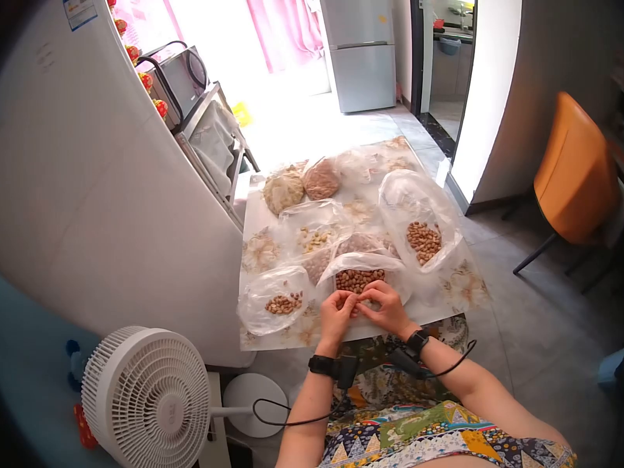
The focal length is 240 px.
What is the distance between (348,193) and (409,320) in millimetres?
406

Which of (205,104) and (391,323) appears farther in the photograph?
(205,104)

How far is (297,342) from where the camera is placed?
0.50 meters

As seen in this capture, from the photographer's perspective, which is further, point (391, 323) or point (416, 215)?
point (416, 215)

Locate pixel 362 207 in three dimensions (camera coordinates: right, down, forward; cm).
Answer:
(14.2, -7.4, 65.9)

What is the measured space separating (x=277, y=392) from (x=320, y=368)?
0.65 metres

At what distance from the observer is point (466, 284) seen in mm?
482

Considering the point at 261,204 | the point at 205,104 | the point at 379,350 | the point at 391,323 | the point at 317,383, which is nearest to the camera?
the point at 317,383

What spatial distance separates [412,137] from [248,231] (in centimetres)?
144.5

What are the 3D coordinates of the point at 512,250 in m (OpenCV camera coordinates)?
(1.136, 0.100, 1.009)

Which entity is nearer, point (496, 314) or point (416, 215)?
point (416, 215)

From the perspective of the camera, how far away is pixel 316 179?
70.1 centimetres

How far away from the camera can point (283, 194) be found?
67.7 cm

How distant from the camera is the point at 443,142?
1.53 metres

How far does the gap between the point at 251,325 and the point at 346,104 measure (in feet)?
6.15

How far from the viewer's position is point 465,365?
30.6 centimetres

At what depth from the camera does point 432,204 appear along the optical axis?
0.59 m

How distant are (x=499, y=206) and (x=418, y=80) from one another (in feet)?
3.88

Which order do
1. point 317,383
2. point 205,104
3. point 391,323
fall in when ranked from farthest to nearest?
1. point 205,104
2. point 391,323
3. point 317,383

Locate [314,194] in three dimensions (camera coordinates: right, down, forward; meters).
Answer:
(0.007, -0.116, 0.691)

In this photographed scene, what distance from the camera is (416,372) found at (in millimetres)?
395

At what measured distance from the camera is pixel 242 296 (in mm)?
505

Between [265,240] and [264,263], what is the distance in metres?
0.08
